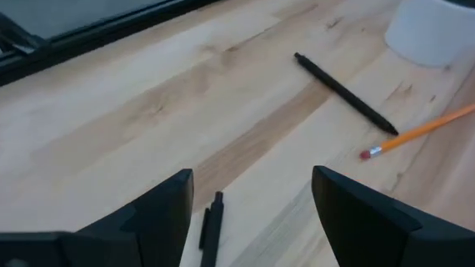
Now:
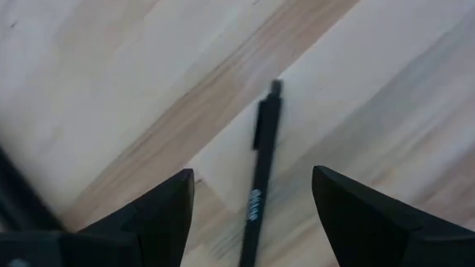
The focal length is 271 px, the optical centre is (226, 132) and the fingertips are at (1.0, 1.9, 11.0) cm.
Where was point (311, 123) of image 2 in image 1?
[244, 227]
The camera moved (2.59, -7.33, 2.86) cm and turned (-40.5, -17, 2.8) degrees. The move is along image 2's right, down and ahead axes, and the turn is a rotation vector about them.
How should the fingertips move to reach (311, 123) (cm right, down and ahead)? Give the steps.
Match in image 1: (244, 227)
Lens distortion: small
Corrected for the turn = (244, 227) rotated by (40.5, 17, -2.8) degrees = (333, 22)
Disparity in y = 22 - 123 = -101 px
Pixels from centre = 22 - 132 = -110 px
Depth = (focal length * move down - pixels from centre * move ahead) / disparity = (271 * (-7.33) - (-110) * 2.86) / (-101) = (-1986.43 - (-314.6)) / (-101) = -1671.83 / (-101) = 16.6 cm
Right of the camera = (x - centre x) * depth / focal length = (311 - 226) * 16.6 / 271 = 5.2 cm
Down from the camera = (y - centre y) * depth / focal length = (123 - 132) * 16.6 / 271 = -0.6 cm
From the fingertips = (right, down, depth) - fingertips = (5.2, -0.6, 16.6) - (1.0, 1.9, 11.0) = (4.2, -2.5, 5.6) cm
Between the fingers? no
